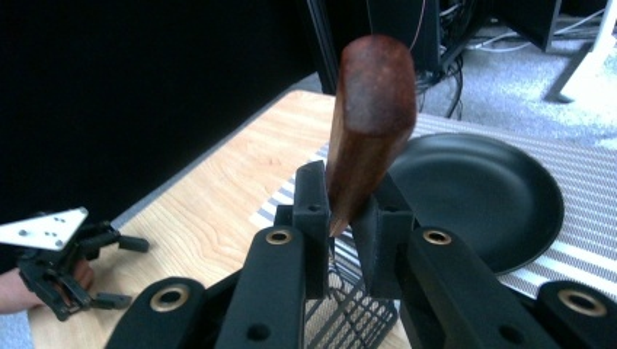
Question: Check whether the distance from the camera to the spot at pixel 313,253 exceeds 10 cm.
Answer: no

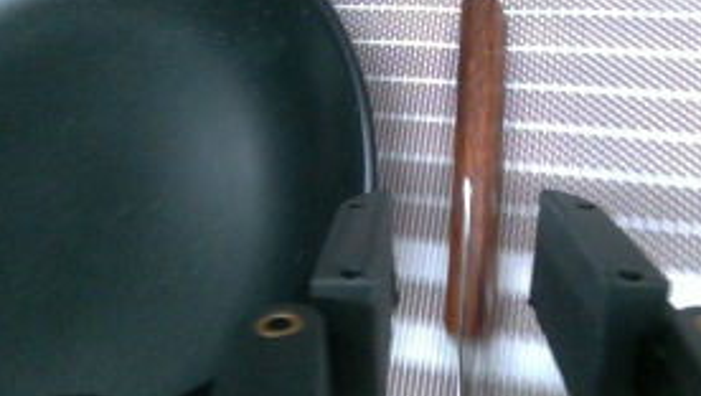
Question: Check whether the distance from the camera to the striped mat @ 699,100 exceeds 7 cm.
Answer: yes

